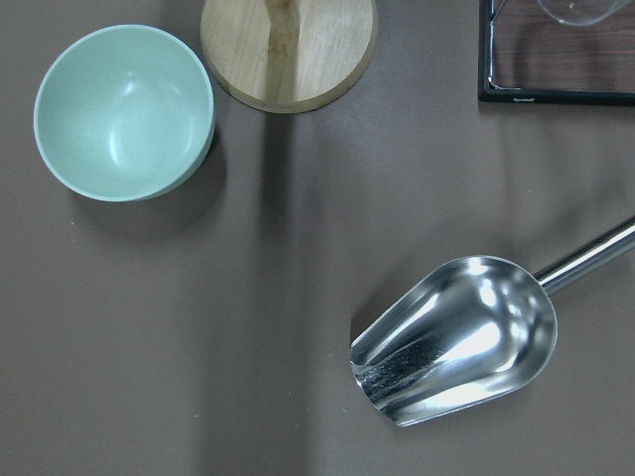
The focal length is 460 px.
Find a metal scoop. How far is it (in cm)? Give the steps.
Position in the image: (456, 338)
Endpoints: (479, 255), (525, 384)
Size in pixels = √((525 - 479)² + (384 - 255)²) = 137 px
True size ≈ 9.4 cm
Depth = focal length × true size / size in pixels = 460 × 9.4 / 137 = 31.6 cm
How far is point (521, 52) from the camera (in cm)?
37.1
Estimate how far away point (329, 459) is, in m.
0.348
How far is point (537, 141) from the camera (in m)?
0.367
